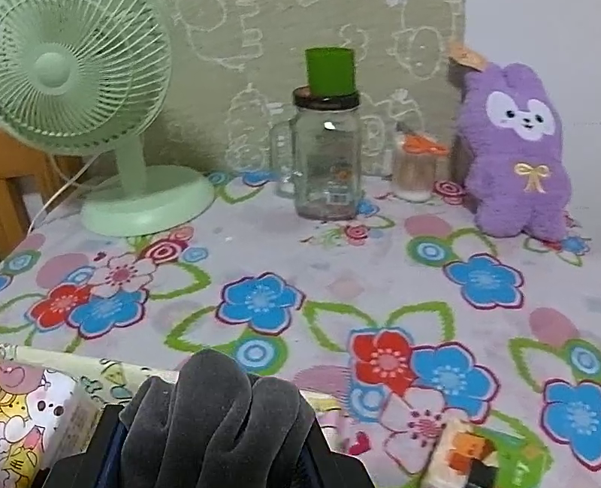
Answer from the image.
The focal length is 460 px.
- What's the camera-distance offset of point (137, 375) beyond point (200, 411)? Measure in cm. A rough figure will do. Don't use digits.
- Eleven centimetres
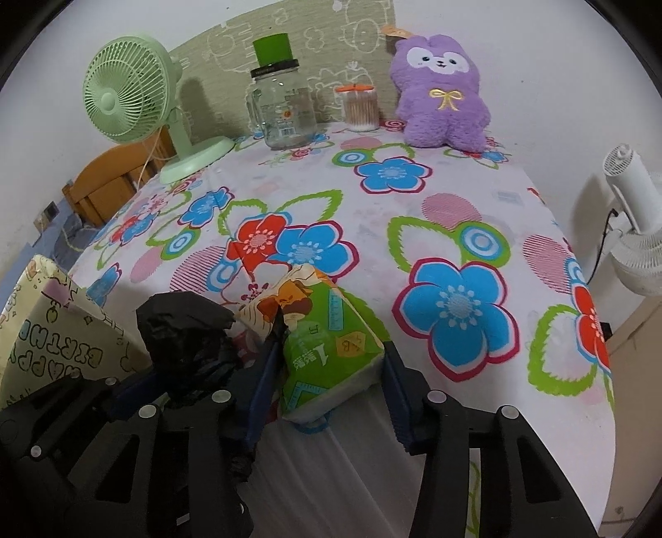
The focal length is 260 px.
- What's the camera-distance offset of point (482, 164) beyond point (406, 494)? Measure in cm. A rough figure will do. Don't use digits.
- Seventeen centimetres
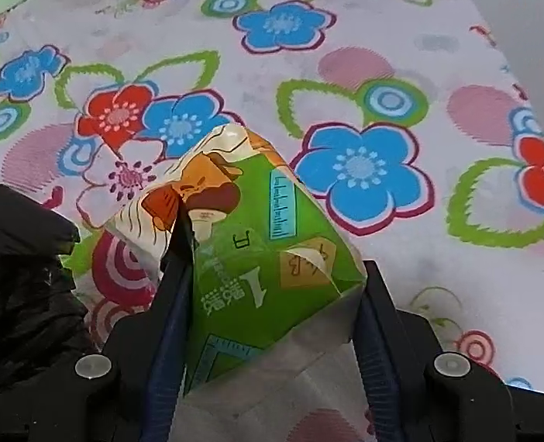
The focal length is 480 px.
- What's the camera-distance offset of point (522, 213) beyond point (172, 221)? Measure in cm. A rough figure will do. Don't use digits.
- Ten centimetres
